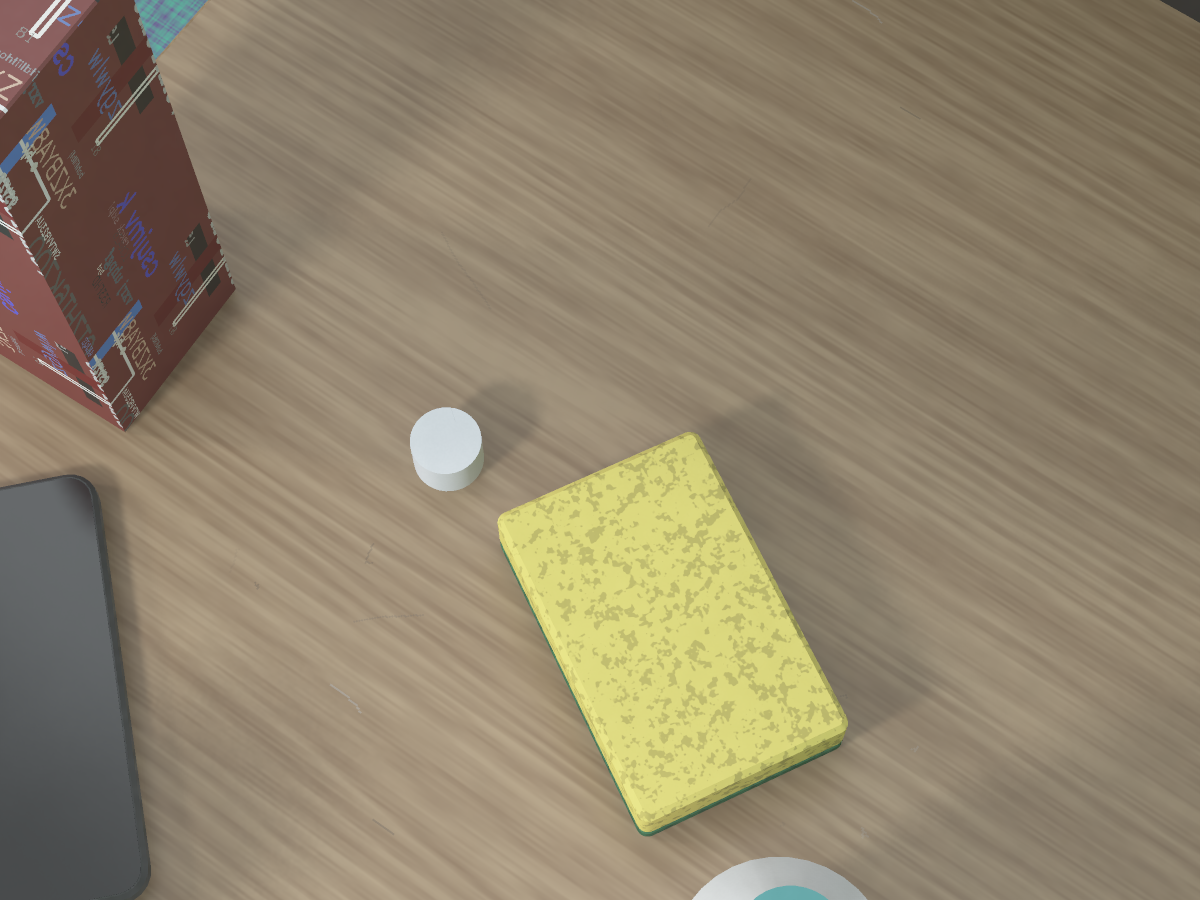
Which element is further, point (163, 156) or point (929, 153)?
point (929, 153)

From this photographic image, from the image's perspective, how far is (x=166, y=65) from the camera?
0.861m

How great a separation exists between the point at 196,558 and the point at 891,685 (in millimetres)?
237

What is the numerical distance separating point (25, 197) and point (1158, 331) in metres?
0.393

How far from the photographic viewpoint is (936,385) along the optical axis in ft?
2.666

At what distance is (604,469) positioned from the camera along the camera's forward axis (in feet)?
2.548

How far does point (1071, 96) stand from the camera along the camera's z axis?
854mm

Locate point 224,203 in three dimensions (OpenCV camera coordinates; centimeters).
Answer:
(-13.5, -8.8, 84.0)

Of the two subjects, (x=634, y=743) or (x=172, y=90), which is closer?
(x=634, y=743)

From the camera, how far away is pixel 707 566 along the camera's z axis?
2.501 feet

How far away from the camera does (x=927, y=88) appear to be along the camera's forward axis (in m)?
0.856

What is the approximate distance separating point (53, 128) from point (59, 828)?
23.3cm

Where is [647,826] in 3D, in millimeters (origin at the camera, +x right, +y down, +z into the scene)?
(15, 119, 740)

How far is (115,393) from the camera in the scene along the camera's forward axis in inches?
30.81

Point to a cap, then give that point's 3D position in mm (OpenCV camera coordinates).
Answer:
[447, 449], at (-51, 0, 787)

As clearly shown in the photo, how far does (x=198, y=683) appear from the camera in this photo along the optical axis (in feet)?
2.543

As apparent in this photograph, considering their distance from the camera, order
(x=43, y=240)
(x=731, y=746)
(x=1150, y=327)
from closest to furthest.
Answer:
(x=43, y=240) < (x=731, y=746) < (x=1150, y=327)

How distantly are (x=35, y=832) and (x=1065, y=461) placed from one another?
364mm
